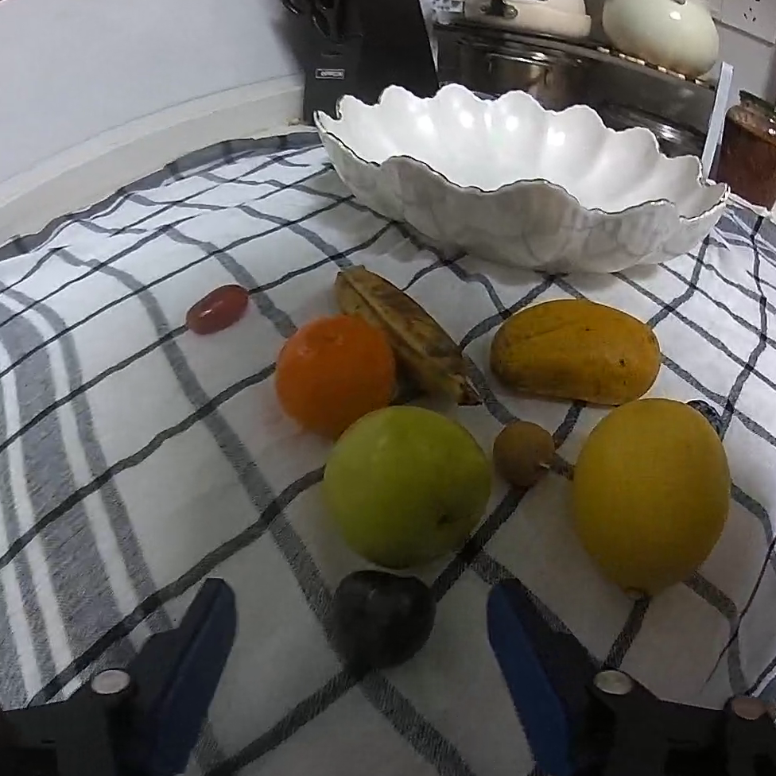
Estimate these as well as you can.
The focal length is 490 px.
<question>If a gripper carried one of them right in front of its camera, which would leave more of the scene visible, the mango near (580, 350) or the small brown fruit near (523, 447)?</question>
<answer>the small brown fruit</answer>
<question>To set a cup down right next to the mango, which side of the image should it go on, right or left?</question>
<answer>right</answer>
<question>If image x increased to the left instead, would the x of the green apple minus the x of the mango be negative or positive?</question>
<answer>positive</answer>
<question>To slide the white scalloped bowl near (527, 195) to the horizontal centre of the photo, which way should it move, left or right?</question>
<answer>left</answer>
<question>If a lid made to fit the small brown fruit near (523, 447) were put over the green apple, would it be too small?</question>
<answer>yes</answer>
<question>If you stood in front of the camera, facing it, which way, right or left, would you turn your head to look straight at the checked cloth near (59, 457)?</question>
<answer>right</answer>
